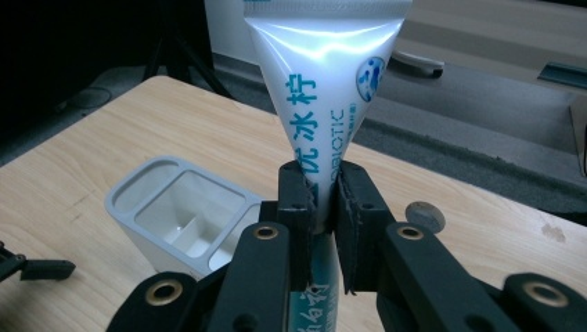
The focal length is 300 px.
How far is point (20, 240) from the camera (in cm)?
35.0
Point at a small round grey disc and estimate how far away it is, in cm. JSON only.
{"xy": [424, 215], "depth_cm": 38.6}
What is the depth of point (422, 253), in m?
0.063
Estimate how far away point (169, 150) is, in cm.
45.7
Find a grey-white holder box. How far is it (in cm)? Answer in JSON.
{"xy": [162, 219], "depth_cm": 27.7}
